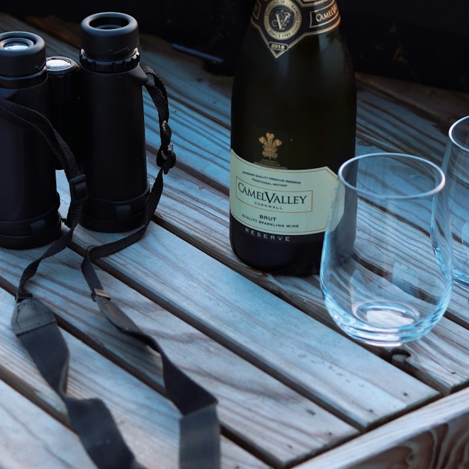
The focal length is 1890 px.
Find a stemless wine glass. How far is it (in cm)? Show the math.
Pixel: (387, 249)
Edges: (383, 344), (391, 153)
Size in pixels = √((391 - 383)² + (344 - 153)²) = 191 px
Physical size ≈ 12.5 cm
Distance = focal length × physical size / size in pixels = 1890 × 12.5 / 191 = 123.7 cm
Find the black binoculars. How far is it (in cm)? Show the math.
Pixel: (78, 120)
Edges: (37, 245), (97, 13)
Size in pixels = √((97 - 37)² + (245 - 13)²) = 240 px
Physical size ≈ 16.8 cm
Distance = focal length × physical size / size in pixels = 1890 × 16.8 / 240 = 132.3 cm
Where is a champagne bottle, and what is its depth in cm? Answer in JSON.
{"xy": [291, 79], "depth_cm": 130.0}
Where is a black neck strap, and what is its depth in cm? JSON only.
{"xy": [173, 377], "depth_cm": 119.0}
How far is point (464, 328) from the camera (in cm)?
126.5
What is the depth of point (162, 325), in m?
1.266
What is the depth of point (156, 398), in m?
1.200
